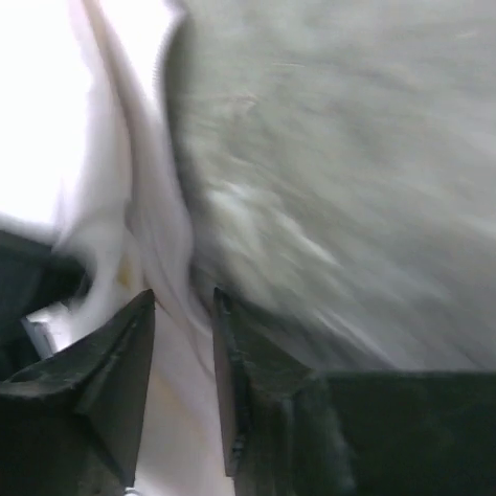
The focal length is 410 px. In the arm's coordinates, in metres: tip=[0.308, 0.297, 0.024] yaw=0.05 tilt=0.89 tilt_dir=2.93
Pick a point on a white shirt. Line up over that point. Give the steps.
White shirt: pixel (23, 126)
Where the gripper would land: (185, 298)
Offset right in the picture ≈ -0.097 m
Offset up in the picture ≈ 0.039 m
Picture right, in the arm's axes = (cos(yaw), sin(yaw)) = (cos(0.05), sin(0.05)) = (0.999, 0.050)
Picture up, in the arm's axes = (-sin(yaw), cos(yaw)) = (-0.050, 0.999)
Move = offset right × picture right + offset up × picture up = -0.097 × (0.999, 0.050) + 0.039 × (-0.050, 0.999) = (-0.099, 0.034) m
New position = tip + move = (0.308, 0.297) + (-0.099, 0.034) = (0.209, 0.331) m
Length of the move = √((-0.099)² + 0.034²) = 0.105 m
Already lined up (within 0.02 m)? 0.105 ≥ 0.02, so no
